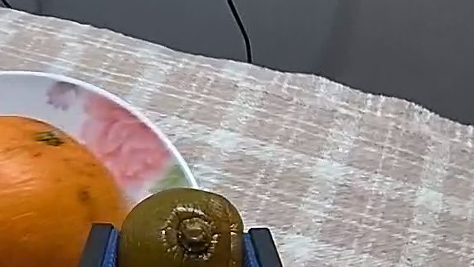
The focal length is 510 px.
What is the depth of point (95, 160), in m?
0.157
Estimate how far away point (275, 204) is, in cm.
20.4
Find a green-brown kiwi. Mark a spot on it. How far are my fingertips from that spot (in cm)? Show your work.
Where the fingertips would meet: pixel (179, 252), depth ≈ 12.9 cm
Green-brown kiwi: pixel (182, 265), depth ≈ 10.4 cm
Ahead = object depth - fingertip depth = 10.4 - 12.9 = -2.5 cm
Right of the fingertips ≈ 0.0 cm
Down from the fingertips ≈ -0.4 cm
Straight-line distance = √(ahead² + right² + down²) = √((-2.5)² + 0.0² + (-0.4)²) = 2.5 cm
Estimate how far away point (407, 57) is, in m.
0.374
